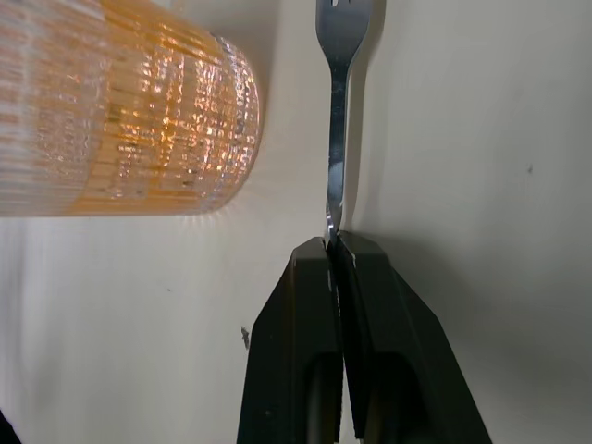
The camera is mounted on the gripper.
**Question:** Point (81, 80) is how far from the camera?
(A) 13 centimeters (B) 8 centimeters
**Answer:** (B) 8 centimeters

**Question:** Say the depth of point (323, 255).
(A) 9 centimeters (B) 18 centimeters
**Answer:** (A) 9 centimeters

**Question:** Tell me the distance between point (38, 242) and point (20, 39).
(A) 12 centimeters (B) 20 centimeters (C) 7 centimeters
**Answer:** (B) 20 centimeters

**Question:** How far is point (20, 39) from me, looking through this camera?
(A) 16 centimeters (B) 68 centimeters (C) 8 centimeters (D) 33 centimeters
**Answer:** (C) 8 centimeters

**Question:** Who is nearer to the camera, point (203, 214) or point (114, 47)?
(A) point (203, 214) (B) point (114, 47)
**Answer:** (B) point (114, 47)

